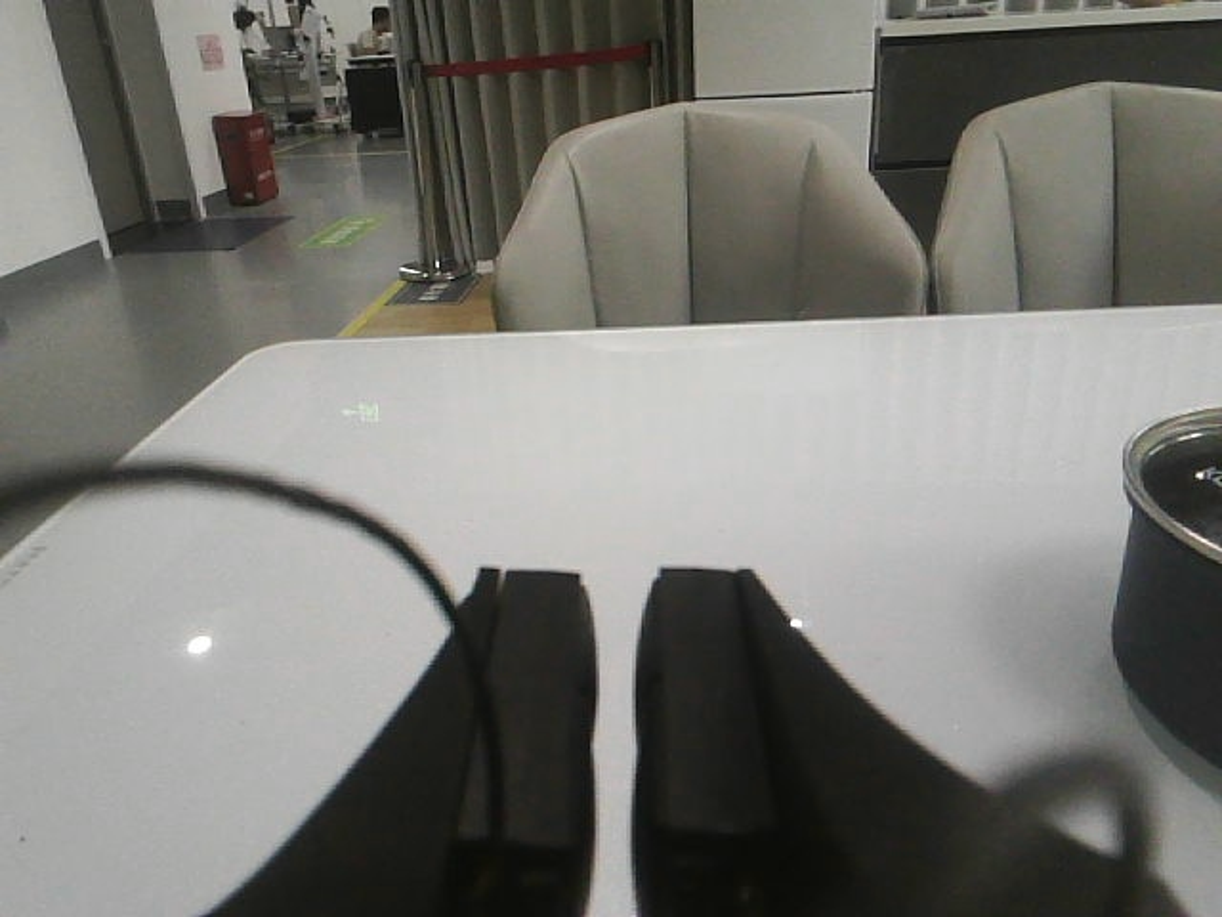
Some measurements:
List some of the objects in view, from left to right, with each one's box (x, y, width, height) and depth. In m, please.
1. beige chair: [495, 103, 431, 228]; 1.094 m
2. beige chair: [932, 84, 290, 229]; 1.081 m
3. black pot: [1113, 409, 109, 357]; 0.349 m

